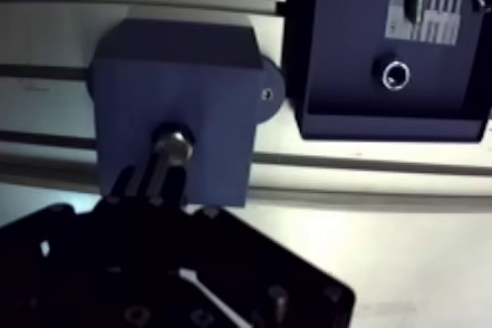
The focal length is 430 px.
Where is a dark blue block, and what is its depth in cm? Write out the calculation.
Location: (176, 69)
Opposite edges: (95, 104), (255, 118)
Size in the image = sqrt((255 - 95)^2 + (118 - 104)^2) = 161 px
Real size: about 7.2 cm
Depth = focal length * real size / size in the image = 430 * 7.2 / 161 = 19.2 cm
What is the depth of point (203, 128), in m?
0.192
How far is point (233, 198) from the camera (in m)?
0.210
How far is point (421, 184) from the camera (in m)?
0.298
